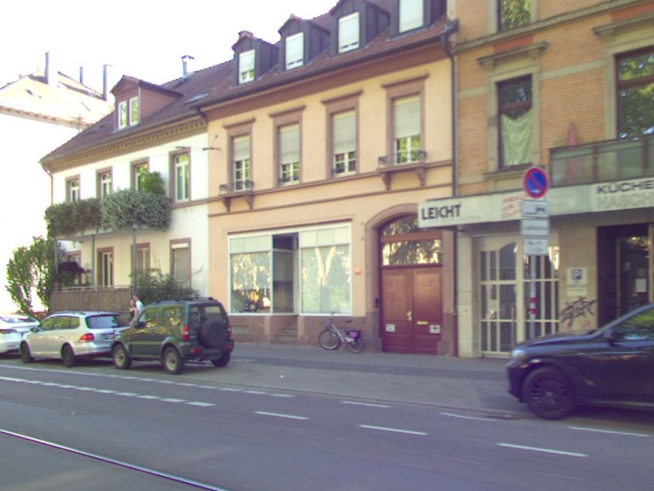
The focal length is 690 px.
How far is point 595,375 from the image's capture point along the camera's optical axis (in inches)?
369

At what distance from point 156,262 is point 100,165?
19.4 feet

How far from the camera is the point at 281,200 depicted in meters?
22.9

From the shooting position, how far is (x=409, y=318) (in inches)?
772

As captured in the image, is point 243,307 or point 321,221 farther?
point 243,307

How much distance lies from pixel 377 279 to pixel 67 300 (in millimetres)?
14991

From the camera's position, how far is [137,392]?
1331 centimetres

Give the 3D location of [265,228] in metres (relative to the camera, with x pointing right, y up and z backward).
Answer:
(-2.02, 0.54, -23.37)

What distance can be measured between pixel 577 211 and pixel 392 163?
6.79 m

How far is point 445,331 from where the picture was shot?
1837cm

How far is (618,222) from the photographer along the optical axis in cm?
1556

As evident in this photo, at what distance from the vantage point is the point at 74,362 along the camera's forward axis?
18.8 metres

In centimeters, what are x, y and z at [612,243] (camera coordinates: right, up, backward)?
(694, 4, -1666)

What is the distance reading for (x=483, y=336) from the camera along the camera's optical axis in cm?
1840

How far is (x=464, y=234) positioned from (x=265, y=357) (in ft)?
22.0

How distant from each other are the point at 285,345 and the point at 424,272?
565 centimetres

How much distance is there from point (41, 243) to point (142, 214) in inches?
372

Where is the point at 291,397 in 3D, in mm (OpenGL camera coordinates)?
(-652, -2755, -12812)

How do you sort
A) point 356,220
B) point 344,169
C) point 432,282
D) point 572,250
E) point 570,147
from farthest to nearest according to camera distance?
point 344,169 → point 356,220 → point 432,282 → point 572,250 → point 570,147

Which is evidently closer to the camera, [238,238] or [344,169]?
[238,238]

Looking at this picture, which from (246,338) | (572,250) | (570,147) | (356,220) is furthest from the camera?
(246,338)

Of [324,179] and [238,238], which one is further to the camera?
[238,238]

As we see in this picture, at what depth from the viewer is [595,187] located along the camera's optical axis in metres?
14.1
